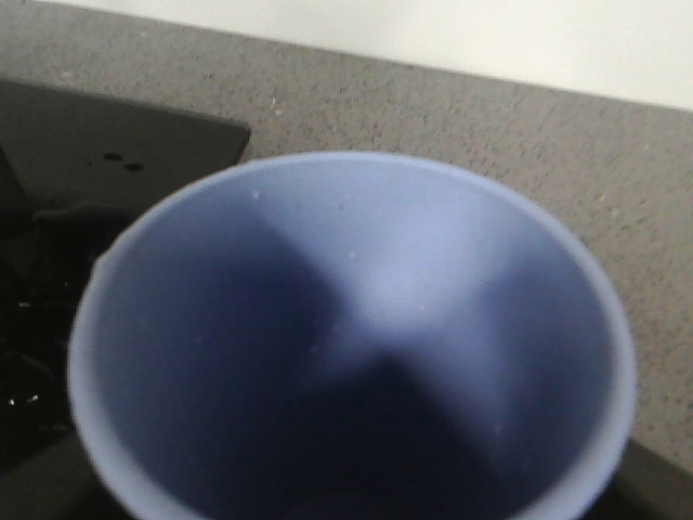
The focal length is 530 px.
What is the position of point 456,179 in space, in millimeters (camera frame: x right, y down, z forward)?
(17, -11, 86)

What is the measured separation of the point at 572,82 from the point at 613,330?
0.340m

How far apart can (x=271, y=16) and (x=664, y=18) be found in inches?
9.86

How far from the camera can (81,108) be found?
299 mm

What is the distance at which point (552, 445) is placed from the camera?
0.230ft

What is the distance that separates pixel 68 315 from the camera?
21.1 cm

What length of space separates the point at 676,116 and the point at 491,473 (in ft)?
1.127

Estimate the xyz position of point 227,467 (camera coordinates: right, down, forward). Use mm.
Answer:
(-23, 42, 101)

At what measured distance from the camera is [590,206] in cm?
28.4

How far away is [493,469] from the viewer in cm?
9.1

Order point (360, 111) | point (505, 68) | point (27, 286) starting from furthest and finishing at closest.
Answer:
point (505, 68), point (360, 111), point (27, 286)

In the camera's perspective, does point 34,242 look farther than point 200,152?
No

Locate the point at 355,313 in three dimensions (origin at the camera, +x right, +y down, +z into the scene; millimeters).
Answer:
(1, 13, 106)

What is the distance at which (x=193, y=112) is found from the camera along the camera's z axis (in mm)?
303

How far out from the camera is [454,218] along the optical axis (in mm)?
89

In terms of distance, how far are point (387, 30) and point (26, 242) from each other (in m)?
0.253

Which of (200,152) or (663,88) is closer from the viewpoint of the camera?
(200,152)

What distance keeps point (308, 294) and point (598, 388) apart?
0.054m

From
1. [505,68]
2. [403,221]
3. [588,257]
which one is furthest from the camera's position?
[505,68]

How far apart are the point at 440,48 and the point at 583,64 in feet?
0.309

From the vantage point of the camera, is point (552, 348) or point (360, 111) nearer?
point (552, 348)

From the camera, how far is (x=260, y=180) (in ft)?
0.284

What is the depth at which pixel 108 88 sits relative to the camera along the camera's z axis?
0.320 meters
